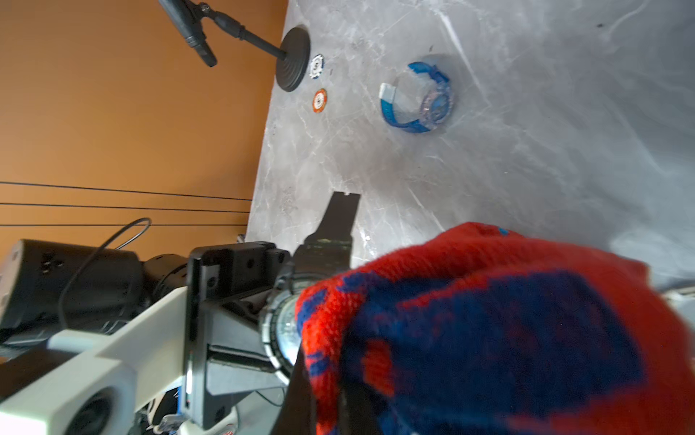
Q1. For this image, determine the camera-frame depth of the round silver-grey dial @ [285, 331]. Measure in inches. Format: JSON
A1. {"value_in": 4.4}

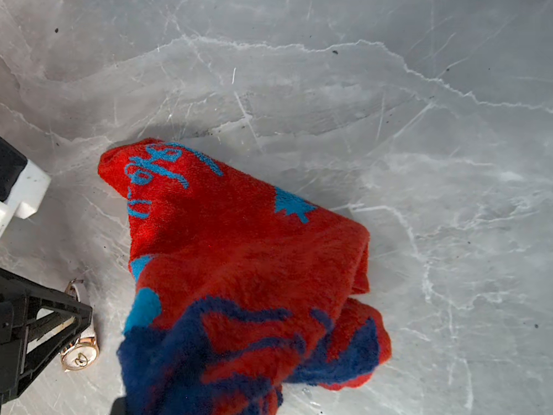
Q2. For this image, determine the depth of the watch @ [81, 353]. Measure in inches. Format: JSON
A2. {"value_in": 10.6}

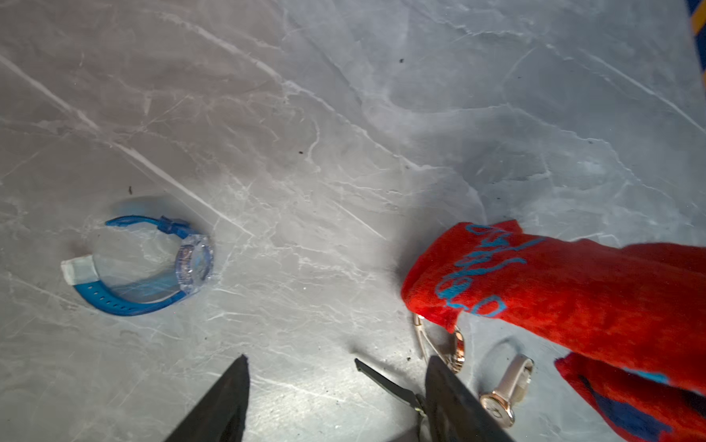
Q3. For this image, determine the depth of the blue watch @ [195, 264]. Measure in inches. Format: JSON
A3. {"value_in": 8.0}

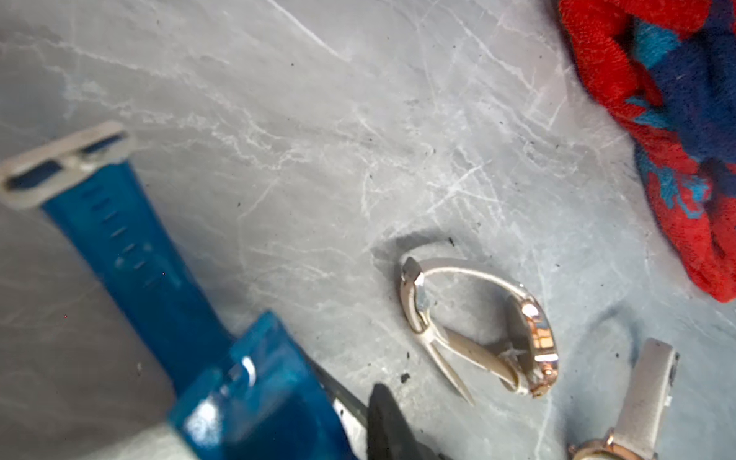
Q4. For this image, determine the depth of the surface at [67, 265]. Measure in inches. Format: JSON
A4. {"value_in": 4.3}

